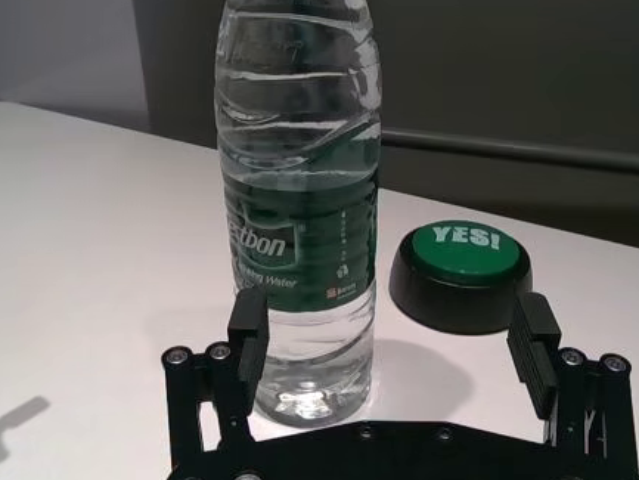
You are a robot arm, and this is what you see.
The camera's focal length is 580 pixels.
is point <143, 440> further away than 10 centimeters from cam Answer: Yes.
Work out how far point <334, 169> is from the camera's viewpoint. Answer: 21.0 centimeters.
What distance is there between point <68, 53> and point <346, 477>? Answer: 67.2 centimeters.
When you look at this picture and think about how far things are from the camera, which would you say is nearer, point <129, 148> or point <461, 146>? Answer: Point <129, 148>.
Let me know the depth of point <68, 53>. Answer: 66.0 centimeters.
need distance point <334, 169> to point <241, 392> Answer: 9.4 centimeters.
